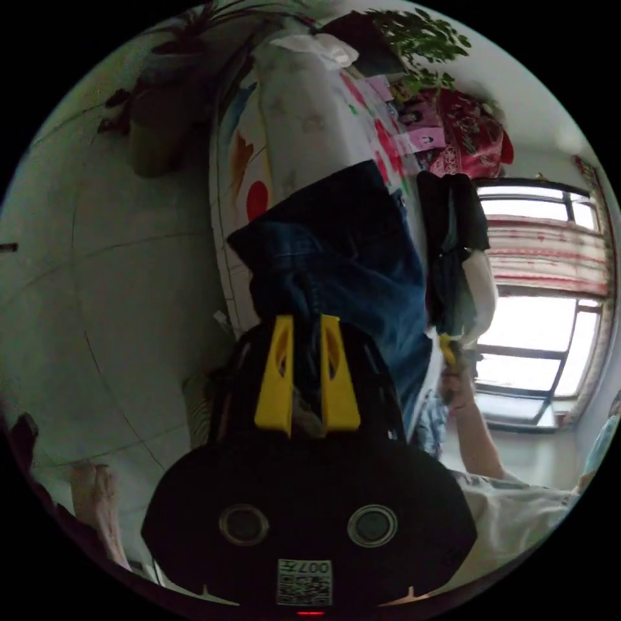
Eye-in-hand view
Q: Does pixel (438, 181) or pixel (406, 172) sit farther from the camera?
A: pixel (438, 181)
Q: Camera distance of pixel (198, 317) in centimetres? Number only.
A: 75.6
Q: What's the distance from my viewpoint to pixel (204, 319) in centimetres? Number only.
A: 77.8
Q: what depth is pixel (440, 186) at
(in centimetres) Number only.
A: 55.5
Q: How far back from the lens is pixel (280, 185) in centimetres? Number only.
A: 24.8
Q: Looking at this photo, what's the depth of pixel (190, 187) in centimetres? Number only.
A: 62.9
